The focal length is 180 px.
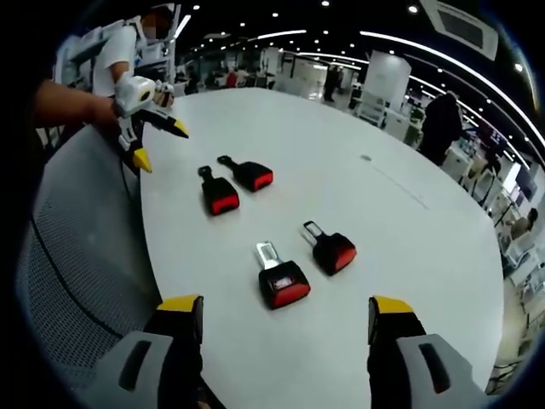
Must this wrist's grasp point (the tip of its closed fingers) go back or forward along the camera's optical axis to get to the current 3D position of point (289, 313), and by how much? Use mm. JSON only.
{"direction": "forward", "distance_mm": 72}

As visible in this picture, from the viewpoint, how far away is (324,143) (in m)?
0.566

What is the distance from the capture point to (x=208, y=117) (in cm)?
69.0

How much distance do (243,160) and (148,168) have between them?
0.230 m

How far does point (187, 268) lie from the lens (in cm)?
22.0

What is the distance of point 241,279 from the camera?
22.2 centimetres

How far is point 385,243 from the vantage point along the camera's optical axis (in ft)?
0.955

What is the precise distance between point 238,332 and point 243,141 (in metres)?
0.486

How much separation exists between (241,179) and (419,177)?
2.117 ft

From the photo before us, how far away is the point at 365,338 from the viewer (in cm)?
17.3

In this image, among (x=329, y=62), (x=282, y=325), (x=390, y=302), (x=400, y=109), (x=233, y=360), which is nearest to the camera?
(x=390, y=302)

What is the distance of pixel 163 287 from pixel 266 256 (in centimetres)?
15.4

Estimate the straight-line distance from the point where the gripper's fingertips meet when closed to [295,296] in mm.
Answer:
83

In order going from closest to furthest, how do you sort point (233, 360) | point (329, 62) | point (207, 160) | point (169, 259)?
1. point (233, 360)
2. point (169, 259)
3. point (207, 160)
4. point (329, 62)

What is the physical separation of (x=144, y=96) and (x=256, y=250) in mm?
359

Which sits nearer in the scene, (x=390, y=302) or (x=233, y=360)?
(x=390, y=302)

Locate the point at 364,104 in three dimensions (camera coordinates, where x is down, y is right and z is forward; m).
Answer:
(-1.827, 1.461, 2.440)

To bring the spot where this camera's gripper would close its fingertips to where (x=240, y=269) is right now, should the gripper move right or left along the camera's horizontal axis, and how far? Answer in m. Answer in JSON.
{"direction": "left", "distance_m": 0.055}

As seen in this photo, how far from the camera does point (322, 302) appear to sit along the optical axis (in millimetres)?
211

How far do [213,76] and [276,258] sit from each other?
570.5 centimetres

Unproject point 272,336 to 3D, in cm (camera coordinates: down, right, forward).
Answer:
(14.5, -0.7, 17.4)

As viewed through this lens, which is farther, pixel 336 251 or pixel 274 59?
pixel 274 59

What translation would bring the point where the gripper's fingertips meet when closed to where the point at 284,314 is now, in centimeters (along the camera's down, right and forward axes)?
(6.4, 0.4, 7.0)

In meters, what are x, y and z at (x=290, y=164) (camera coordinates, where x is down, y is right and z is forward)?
(-0.118, 0.031, 0.438)

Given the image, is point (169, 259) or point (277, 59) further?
point (277, 59)

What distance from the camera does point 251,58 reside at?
3697 mm

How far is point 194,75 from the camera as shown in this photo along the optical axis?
3.746 metres
